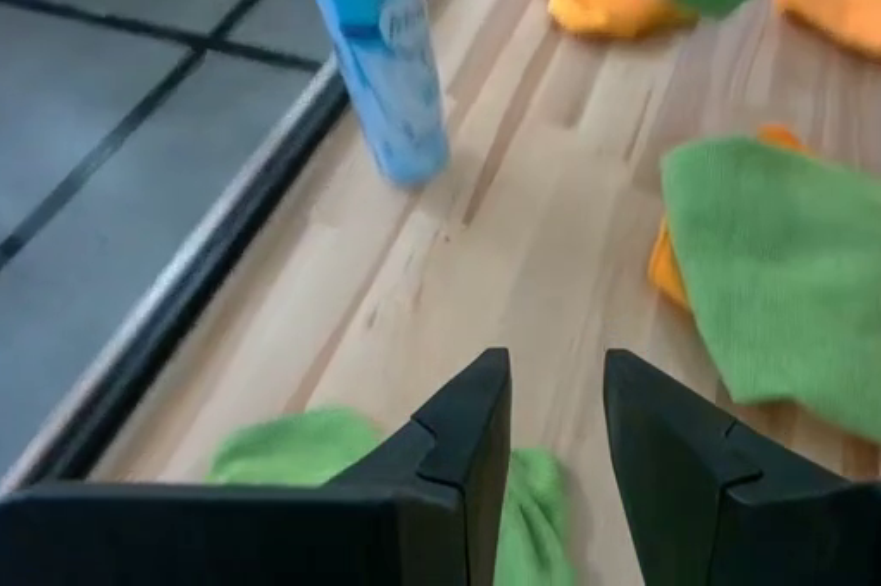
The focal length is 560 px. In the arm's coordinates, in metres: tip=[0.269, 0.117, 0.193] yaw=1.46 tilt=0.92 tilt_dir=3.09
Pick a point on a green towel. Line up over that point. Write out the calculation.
Green towel: pixel (816, 250)
Going straight down, the gripper lands at: (566, 536)
Gap right in the picture ≈ 0.144 m
Gap up in the picture ≈ 0.138 m
Picture right, in the arm's axes = (cos(yaw), sin(yaw)) = (cos(1.46), sin(1.46)) = (0.111, 0.994)
Picture up, in the arm's axes = (-sin(yaw), cos(yaw)) = (-0.994, 0.111)
Move = gap right × picture right + gap up × picture up = 0.144 × (0.111, 0.994) + 0.138 × (-0.994, 0.111) = (-0.121, 0.158) m
Target = tip + move = (0.269, 0.117) + (-0.121, 0.158) = (0.148, 0.275) m
Distance to move = √((-0.121)² + 0.158²) = 0.199 m
Lined up already (within 0.02 m)? 0.199 ≥ 0.02, so no
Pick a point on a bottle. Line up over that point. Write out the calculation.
Bottle: pixel (373, 0)
Going straight down, the gripper lands at: (566, 536)
Gap right in the picture ≈ -0.088 m
Gap up in the picture ≈ 0.234 m
Picture right, in the arm's axes = (cos(yaw), sin(yaw)) = (cos(1.46), sin(1.46)) = (0.111, 0.994)
Picture up, in the arm's axes = (-sin(yaw), cos(yaw)) = (-0.994, 0.111)
Move = gap right × picture right + gap up × picture up = -0.088 × (0.111, 0.994) + 0.234 × (-0.994, 0.111) = (-0.242, -0.061) m
Target = tip + move = (0.269, 0.117) + (-0.242, -0.061) = (0.027, 0.056) m
Distance to move = √((-0.242)² + (-0.061)²) = 0.250 m
Lined up already (within 0.02 m)? 0.250 ≥ 0.02, so no
